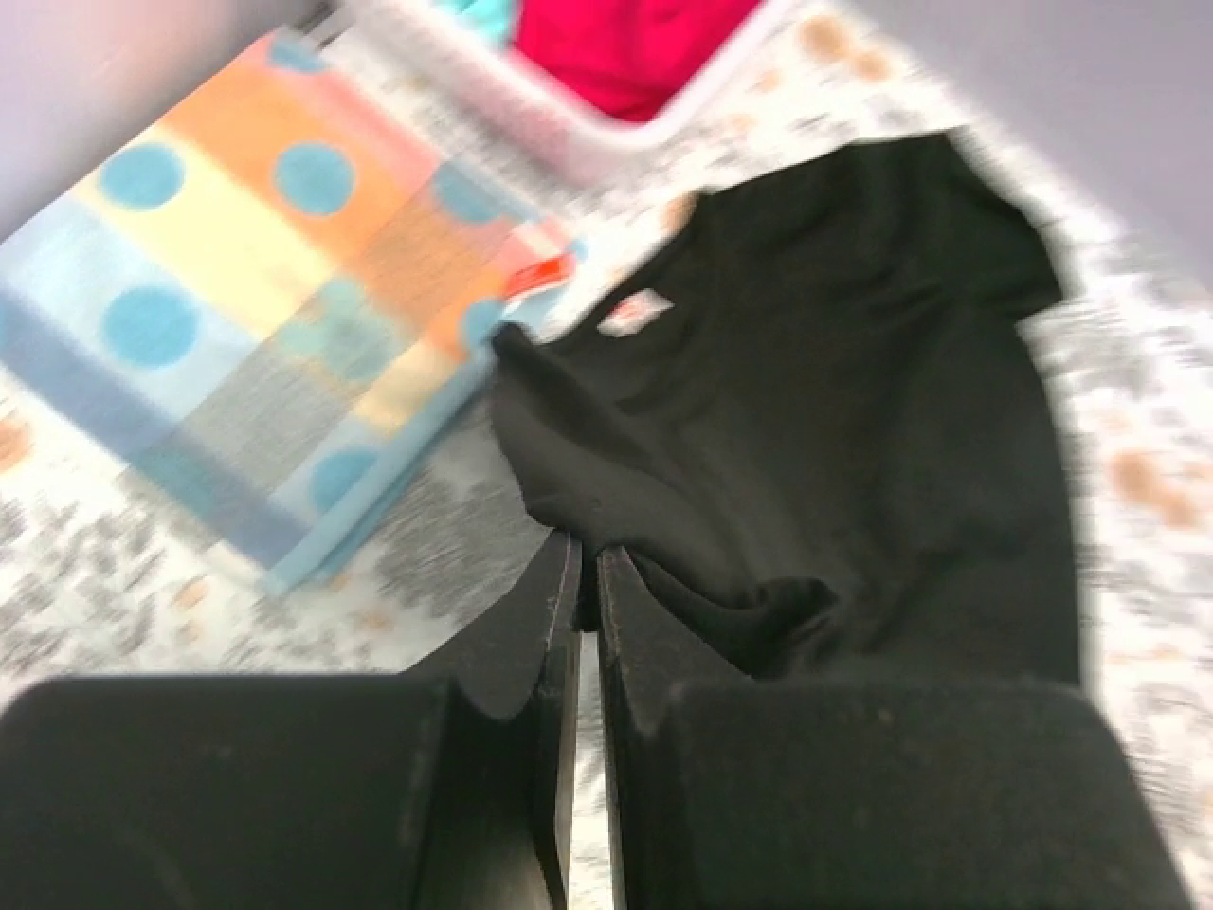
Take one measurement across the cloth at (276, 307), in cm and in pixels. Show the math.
Actual size ≈ 23.3 cm
Edges: (96, 172), (440, 431)
Size in pixels = sqrt((440 - 96)^2 + (431 - 172)^2) = 431 px
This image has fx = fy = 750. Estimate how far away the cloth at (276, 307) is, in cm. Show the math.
Depth = focal length * actual size / size in pixels = 750 * 23.3 / 431 = 40.5 cm
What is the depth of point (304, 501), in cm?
38.0
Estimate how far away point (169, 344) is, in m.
0.38
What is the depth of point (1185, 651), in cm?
49.2
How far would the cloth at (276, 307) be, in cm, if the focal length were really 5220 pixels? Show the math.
Depth = focal length * actual size / size in pixels = 5220 * 23.3 / 431 = 282.2 cm
